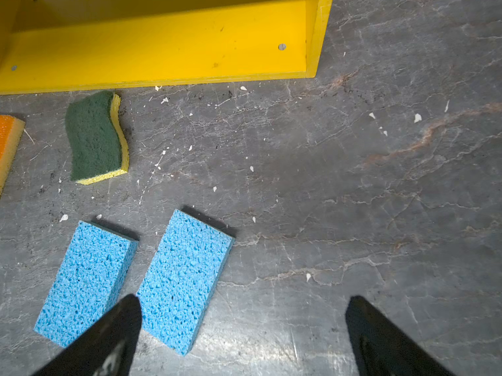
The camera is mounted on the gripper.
object width the wavy green sponge at [95, 138]: 7.3 cm.
max dimension of the wavy green sponge at [95, 138]: 11.2 cm.
depth of the wavy green sponge at [95, 138]: 28.6 cm.
